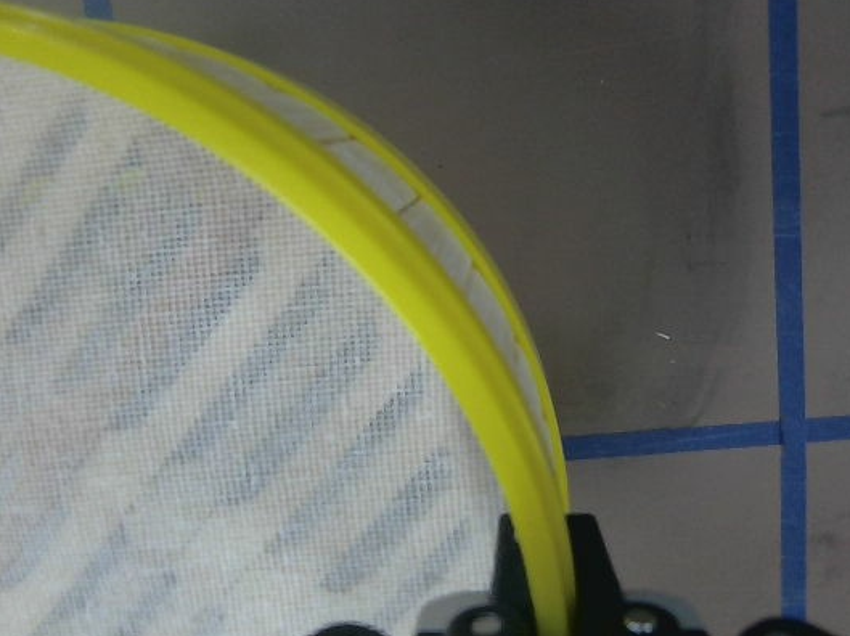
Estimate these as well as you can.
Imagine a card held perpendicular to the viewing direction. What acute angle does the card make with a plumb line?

75 degrees

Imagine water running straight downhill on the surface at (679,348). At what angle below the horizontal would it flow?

0 degrees

